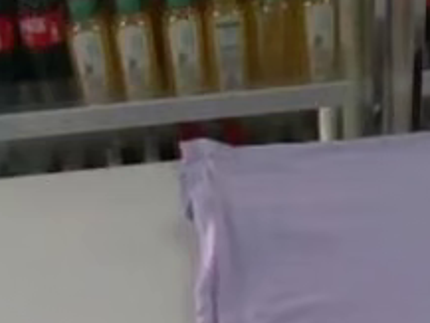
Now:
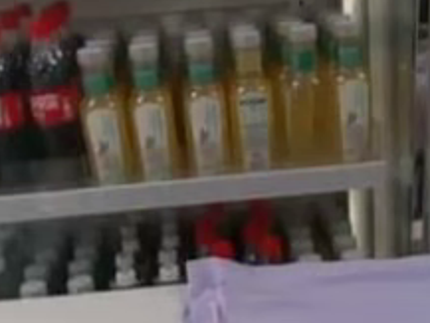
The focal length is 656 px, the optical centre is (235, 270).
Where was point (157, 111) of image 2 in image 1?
[138, 34]
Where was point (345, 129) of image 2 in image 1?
[313, 51]
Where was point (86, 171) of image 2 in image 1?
[73, 92]
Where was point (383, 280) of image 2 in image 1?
[332, 155]
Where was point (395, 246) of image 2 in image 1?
hidden
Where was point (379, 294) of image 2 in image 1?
[328, 164]
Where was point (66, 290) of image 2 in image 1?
hidden
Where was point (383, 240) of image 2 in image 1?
hidden
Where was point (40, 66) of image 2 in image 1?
out of view
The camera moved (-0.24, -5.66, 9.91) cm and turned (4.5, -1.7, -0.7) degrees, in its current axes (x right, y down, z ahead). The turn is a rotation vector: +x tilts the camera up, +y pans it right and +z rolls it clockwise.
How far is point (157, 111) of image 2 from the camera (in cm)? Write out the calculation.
Match in image 1: (138, 34)
Lens distortion: small
With the camera's turn undone = (138, 34) rotated by (-4.5, 1.7, 0.7) degrees = (162, 90)
Parallax in y = 90 - 111 = -21 px
Pixels from centre = 90 - 270 = -180 px
Depth = (focal length × move down - pixels from centre × move ahead) / parallax = (656 × (-5.66) - (-180) × 9.91) / (-21) = (-3712.96 - (-1783.8)) / (-21) = -1929.16 / (-21) = 91.9 cm
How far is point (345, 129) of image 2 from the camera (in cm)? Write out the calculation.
Match in image 1: (313, 51)
Lens distortion: small
With the camera's turn undone = (313, 51) rotated by (-4.5, 1.7, 0.7) degrees = (333, 107)
Parallax in y = 107 - 129 = -22 px
Pixels from centre = 107 - 270 = -163 px
Depth = (focal length × move down - pixels from centre × move ahead) / parallax = (656 × (-5.66) - (-163) × 9.91) / (-22) = (-3712.96 - (-1615.33)) / (-22) = -2097.63 / (-22) = 95.3 cm
